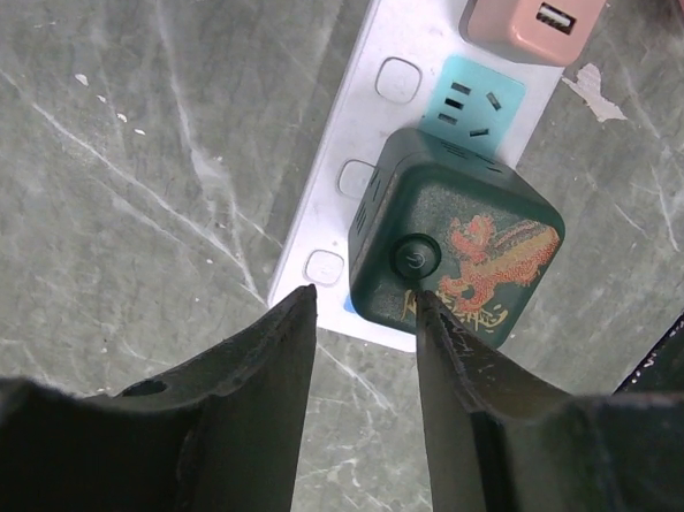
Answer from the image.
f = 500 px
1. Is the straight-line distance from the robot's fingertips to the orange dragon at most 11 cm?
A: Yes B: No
A
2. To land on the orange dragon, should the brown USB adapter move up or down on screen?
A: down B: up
A
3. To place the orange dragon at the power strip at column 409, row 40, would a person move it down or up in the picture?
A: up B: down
A
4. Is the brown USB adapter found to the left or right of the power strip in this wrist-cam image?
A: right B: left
A
